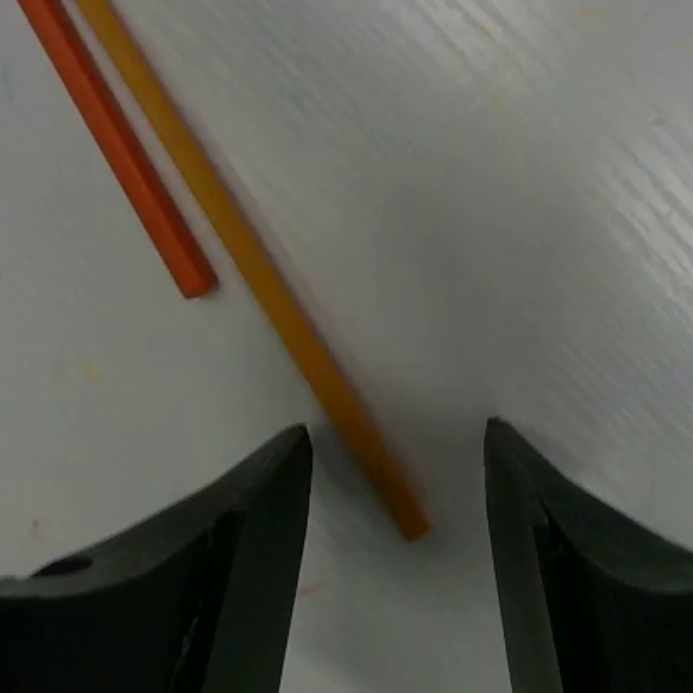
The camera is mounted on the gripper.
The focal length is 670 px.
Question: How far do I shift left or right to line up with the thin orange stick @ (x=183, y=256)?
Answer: left 46 mm

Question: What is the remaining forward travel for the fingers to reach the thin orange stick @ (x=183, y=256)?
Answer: 27 mm

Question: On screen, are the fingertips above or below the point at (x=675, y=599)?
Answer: above

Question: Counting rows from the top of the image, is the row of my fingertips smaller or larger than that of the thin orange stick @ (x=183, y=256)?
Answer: larger

